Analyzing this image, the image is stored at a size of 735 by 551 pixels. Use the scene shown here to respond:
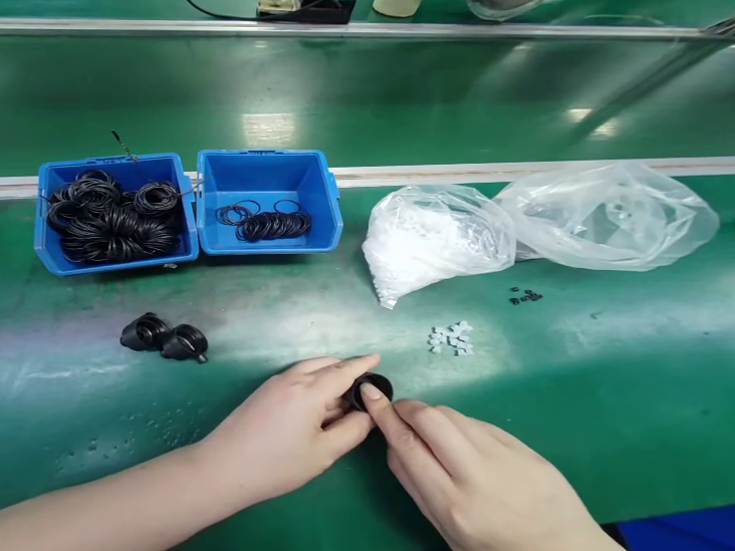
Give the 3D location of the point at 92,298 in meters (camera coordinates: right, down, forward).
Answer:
(-0.234, 0.029, 0.222)

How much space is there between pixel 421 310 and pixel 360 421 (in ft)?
0.47

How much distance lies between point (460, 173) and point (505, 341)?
10.13 inches

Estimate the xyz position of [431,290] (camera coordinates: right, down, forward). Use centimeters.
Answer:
(5.6, 1.8, 35.4)

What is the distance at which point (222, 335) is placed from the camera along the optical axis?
0.829ft

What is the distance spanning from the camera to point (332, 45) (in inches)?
22.54

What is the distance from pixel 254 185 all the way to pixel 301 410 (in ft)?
0.89

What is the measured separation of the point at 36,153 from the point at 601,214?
1714mm

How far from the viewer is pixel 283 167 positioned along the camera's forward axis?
30.6 cm

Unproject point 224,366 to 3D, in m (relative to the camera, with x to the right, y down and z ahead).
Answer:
(-0.113, 0.100, 0.244)

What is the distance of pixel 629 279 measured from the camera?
0.46 meters

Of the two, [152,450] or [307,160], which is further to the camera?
[307,160]

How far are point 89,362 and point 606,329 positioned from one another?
1.534 feet

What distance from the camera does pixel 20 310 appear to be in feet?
0.63

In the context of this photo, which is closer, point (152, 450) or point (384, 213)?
point (152, 450)

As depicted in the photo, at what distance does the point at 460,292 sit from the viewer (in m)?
0.36

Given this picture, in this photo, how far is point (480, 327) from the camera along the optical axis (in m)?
0.35

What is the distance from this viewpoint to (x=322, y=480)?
0.24 metres

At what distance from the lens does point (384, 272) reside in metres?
0.32

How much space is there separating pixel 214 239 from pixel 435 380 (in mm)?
253
